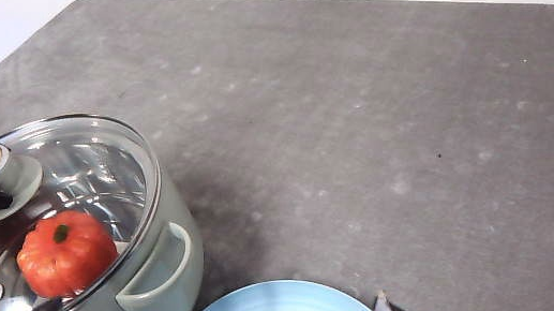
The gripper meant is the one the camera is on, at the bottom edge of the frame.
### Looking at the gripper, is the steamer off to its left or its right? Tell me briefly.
Looks like left.

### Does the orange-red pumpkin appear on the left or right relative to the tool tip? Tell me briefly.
Looks like left.

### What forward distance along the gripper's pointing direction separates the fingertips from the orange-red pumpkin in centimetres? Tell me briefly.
Looks like 24.6cm.

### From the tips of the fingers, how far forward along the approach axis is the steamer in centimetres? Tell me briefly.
The steamer: 18.8cm.

